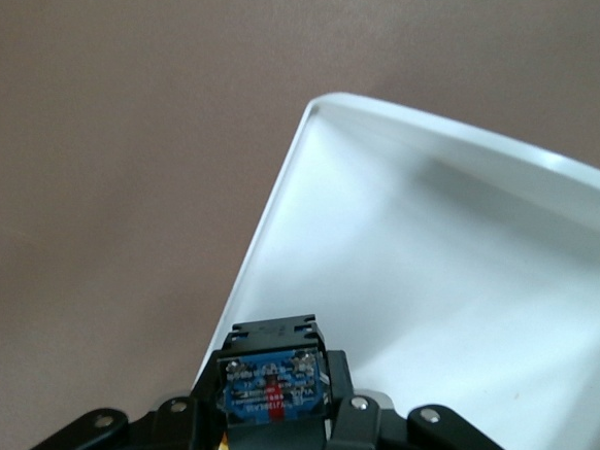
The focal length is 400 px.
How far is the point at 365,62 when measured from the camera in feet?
0.774

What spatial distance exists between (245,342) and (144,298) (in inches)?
5.81

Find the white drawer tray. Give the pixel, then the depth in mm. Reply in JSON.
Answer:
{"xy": [466, 274], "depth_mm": 210}

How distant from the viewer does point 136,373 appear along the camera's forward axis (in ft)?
0.868

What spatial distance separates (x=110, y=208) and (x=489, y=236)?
0.222 metres

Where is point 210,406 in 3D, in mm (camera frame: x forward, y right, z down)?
(126, -28, 57)

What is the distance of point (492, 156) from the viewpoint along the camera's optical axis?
210 millimetres

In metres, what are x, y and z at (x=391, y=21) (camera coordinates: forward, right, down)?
(0.232, 0.054, -0.120)

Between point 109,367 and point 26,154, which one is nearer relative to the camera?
point 26,154

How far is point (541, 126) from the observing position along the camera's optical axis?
24.2 cm

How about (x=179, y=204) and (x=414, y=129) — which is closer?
(x=414, y=129)

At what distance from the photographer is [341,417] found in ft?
0.359

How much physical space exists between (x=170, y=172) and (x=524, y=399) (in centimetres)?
23.7

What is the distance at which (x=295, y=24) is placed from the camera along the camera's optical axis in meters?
0.233

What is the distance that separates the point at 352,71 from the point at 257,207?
0.327ft

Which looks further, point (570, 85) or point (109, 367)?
point (109, 367)

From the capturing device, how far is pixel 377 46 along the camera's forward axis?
23.5 centimetres

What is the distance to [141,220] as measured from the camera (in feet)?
0.818
